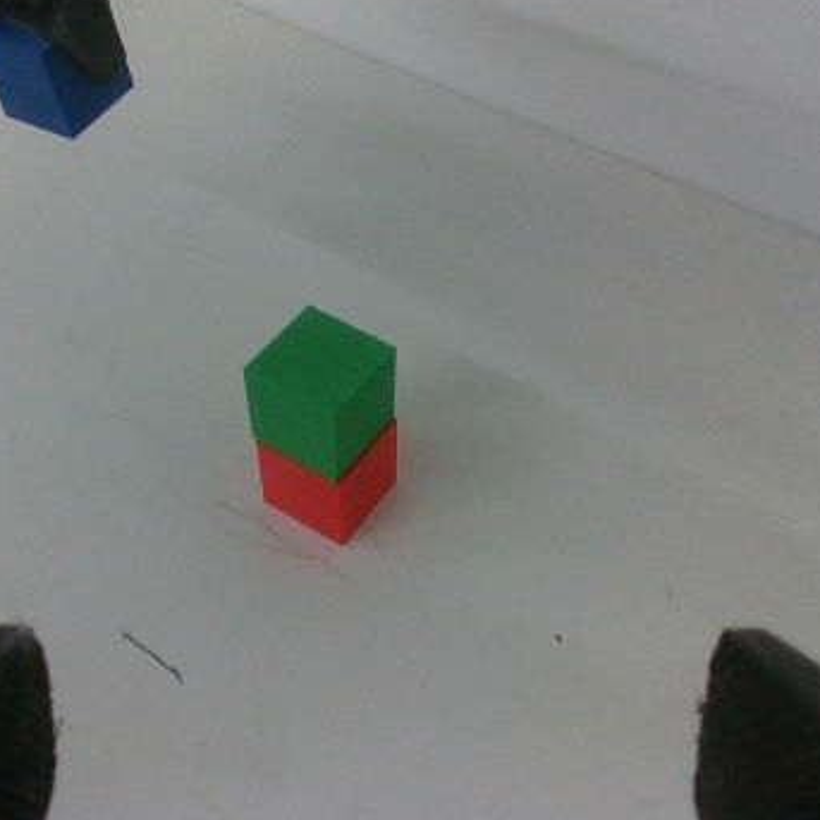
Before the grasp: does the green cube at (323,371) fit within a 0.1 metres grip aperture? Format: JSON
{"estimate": true}
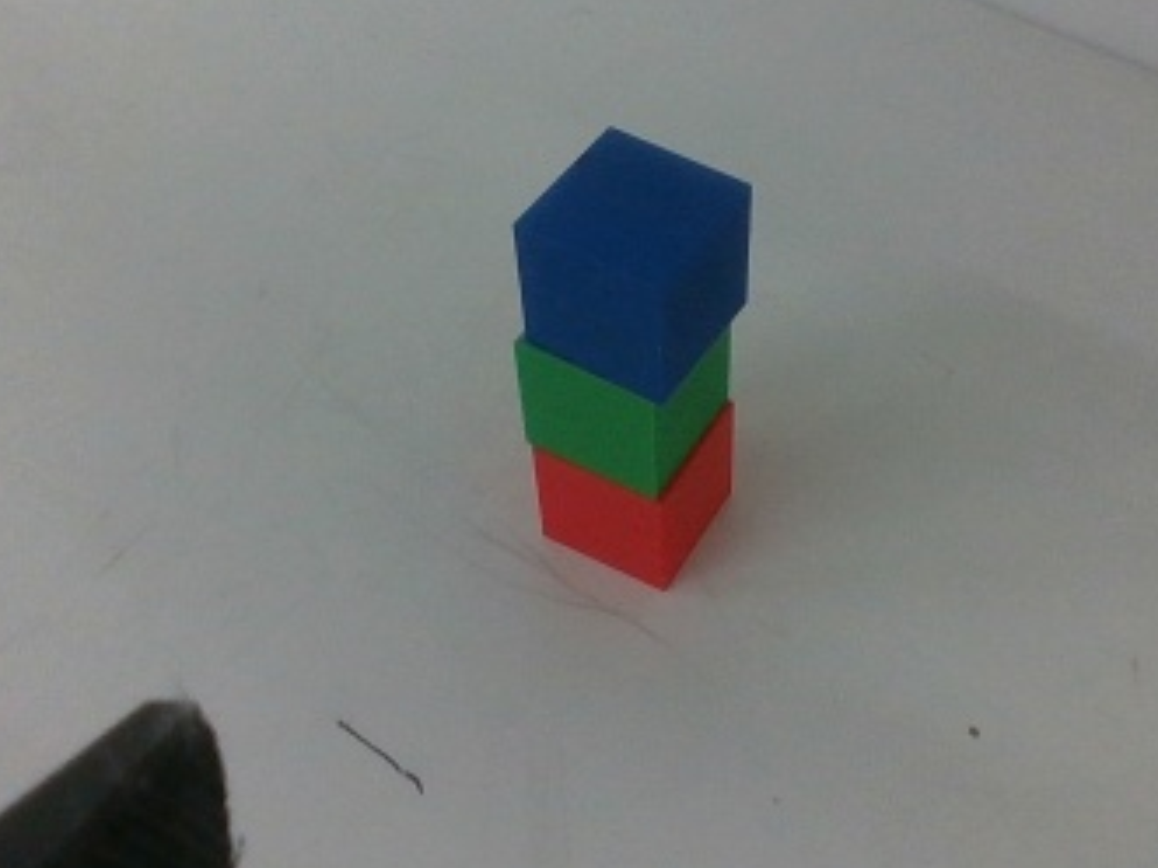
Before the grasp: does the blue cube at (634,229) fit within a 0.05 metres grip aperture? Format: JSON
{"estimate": false}
